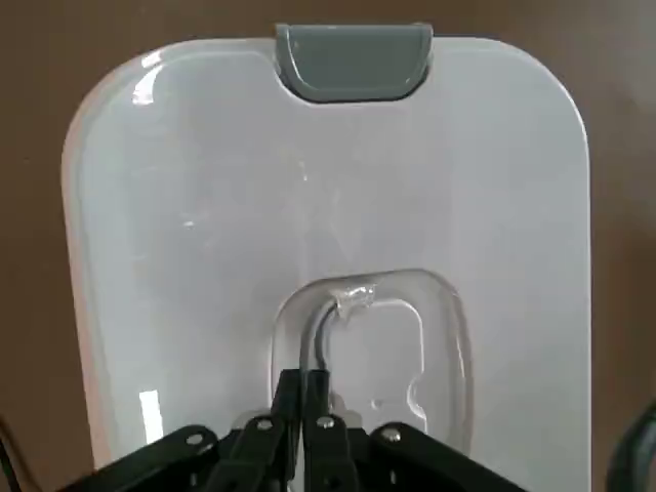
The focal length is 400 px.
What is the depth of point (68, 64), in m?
0.28
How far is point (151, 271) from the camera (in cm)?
16.6
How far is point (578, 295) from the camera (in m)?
0.20
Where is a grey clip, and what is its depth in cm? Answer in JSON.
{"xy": [354, 63], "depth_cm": 16.4}
